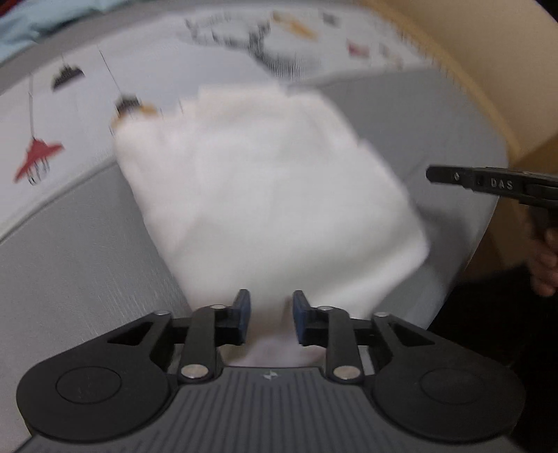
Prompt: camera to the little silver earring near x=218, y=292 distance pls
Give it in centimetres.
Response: I can't answer that: there isn't a little silver earring in the photo.

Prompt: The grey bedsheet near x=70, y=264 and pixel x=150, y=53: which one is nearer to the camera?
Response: The grey bedsheet near x=70, y=264 sits closer.

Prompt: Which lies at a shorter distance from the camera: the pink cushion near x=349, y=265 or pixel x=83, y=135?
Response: This photo doesn't show any pink cushion.

